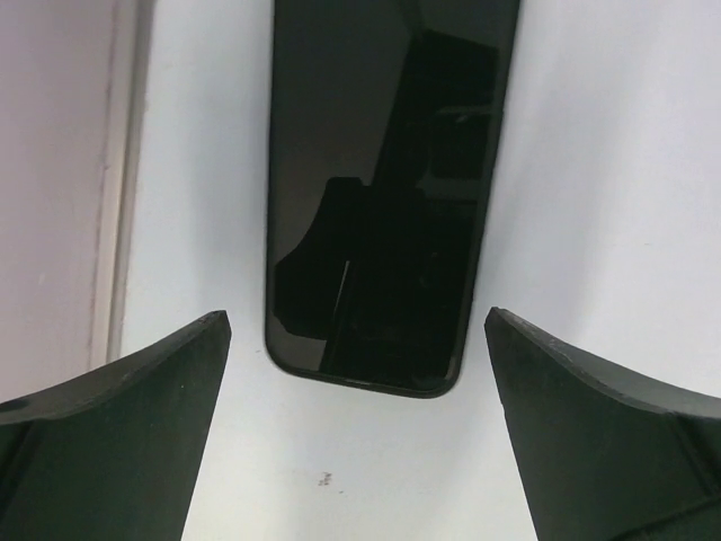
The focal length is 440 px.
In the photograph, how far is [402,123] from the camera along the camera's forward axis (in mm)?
144

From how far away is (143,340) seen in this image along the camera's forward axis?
0.188 meters

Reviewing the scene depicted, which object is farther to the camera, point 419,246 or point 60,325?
point 60,325

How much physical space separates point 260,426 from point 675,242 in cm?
17.2

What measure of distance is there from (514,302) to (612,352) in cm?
3.9

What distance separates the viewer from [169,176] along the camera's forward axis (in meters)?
0.168

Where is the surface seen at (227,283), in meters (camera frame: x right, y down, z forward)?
(-0.055, 0.004, 0.175)

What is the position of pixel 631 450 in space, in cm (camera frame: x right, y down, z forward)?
(4.3, 2.8, 7.0)

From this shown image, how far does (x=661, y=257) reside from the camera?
0.147m

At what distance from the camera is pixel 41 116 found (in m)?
0.172

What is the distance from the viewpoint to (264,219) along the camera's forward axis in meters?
0.166

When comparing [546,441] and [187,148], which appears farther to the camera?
[187,148]

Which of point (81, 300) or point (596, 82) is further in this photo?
point (81, 300)

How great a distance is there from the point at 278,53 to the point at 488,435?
15.9cm

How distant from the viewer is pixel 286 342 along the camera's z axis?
17.4 centimetres

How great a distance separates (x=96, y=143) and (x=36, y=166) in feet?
0.081

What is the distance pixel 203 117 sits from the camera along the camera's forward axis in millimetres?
161
